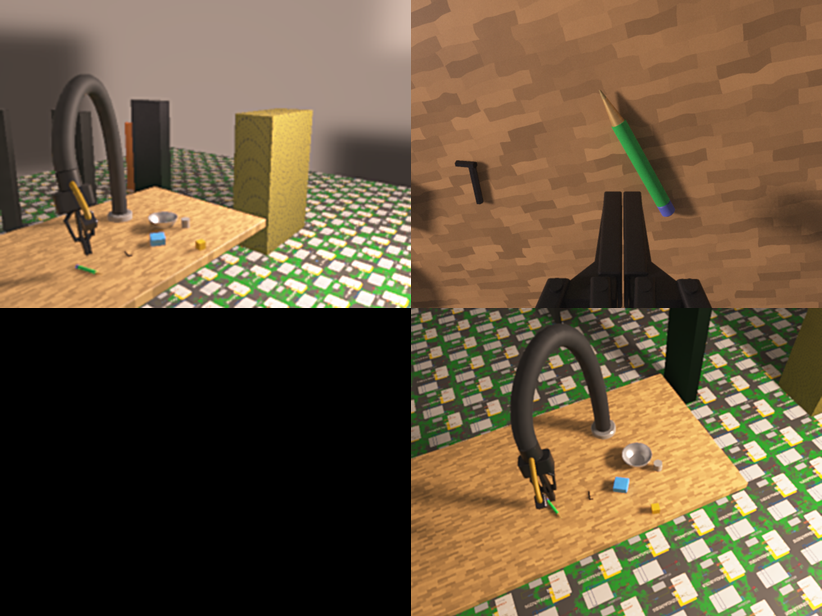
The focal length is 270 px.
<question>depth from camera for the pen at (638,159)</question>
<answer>about 6.4 inches</answer>
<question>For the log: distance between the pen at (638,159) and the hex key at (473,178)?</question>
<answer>about 4.7 inches</answer>
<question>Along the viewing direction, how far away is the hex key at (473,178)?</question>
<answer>about 7.6 inches</answer>
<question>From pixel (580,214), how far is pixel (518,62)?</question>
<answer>about 4.3 inches</answer>
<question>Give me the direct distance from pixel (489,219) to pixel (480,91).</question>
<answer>about 4.0 inches</answer>
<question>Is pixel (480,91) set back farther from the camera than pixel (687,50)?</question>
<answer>yes</answer>
